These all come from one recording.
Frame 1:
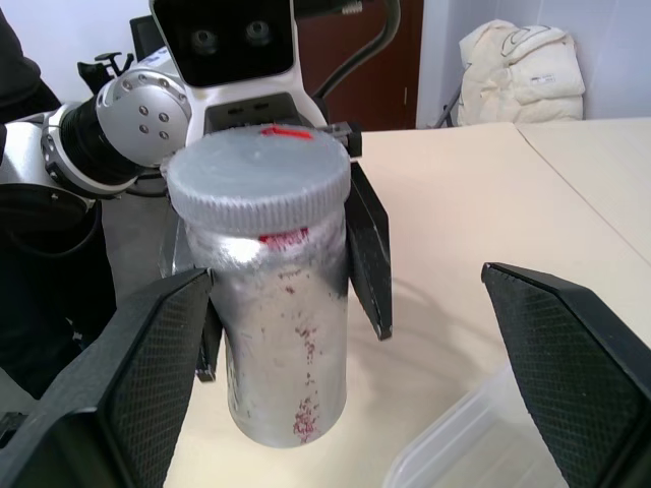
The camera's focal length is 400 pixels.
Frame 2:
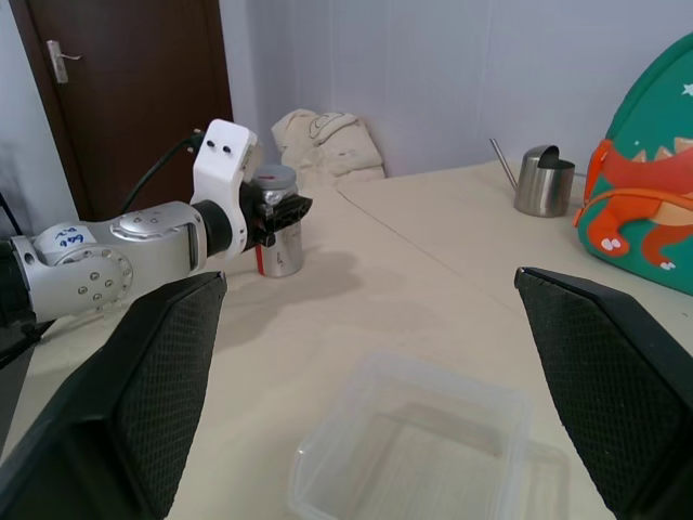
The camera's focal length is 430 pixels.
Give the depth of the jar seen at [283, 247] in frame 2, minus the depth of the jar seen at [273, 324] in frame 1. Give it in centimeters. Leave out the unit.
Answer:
35.2
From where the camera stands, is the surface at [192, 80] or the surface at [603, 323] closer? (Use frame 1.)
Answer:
surface at [603, 323]
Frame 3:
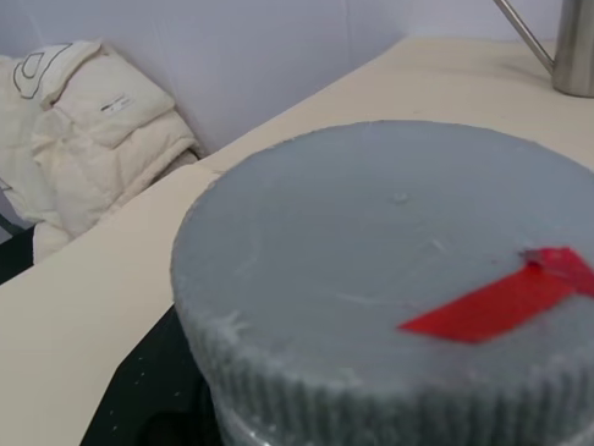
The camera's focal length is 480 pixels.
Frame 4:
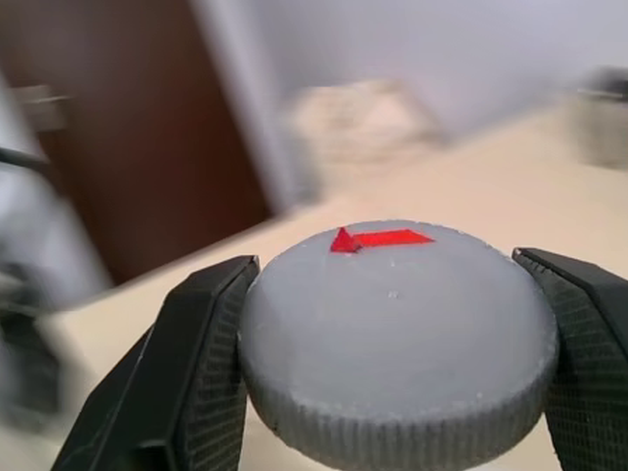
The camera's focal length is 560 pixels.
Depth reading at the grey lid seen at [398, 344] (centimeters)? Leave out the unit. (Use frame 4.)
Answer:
7.6
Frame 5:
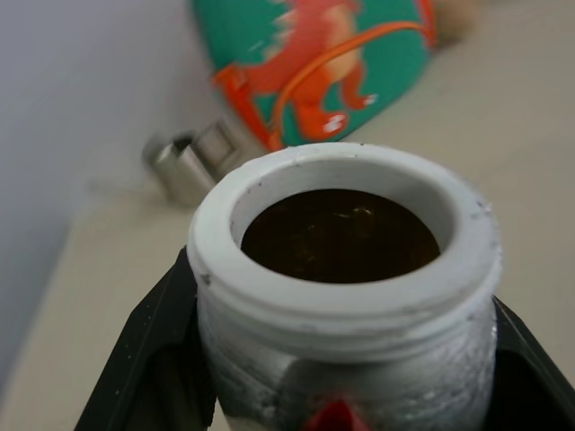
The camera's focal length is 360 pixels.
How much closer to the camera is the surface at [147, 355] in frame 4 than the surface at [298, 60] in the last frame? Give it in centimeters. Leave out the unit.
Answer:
27.4
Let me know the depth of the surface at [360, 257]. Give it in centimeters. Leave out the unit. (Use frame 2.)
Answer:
53.2
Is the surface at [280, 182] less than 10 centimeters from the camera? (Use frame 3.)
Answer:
Yes
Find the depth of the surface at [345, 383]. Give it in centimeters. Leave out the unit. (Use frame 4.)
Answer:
7.2
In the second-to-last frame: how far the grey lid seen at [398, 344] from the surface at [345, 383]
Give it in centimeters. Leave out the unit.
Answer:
1.0
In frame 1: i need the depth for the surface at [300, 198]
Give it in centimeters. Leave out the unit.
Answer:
9.0
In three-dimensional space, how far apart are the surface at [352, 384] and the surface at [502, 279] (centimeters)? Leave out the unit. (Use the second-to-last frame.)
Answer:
3.2
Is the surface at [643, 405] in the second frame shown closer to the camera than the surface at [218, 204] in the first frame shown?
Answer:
Yes
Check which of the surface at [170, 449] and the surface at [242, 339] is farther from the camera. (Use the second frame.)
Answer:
surface at [242, 339]
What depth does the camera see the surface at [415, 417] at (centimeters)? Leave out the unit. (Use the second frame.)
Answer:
29.5
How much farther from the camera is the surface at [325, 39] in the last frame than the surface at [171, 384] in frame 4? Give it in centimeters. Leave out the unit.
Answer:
27.8
